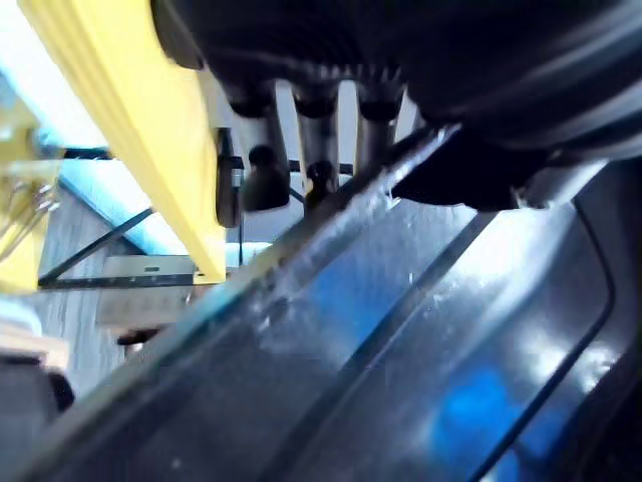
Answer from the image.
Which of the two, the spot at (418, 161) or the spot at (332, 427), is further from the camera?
The spot at (332, 427) is deeper.
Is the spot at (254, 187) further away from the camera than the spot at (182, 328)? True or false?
true
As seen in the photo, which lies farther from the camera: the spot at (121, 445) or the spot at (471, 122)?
Probably the spot at (121, 445).
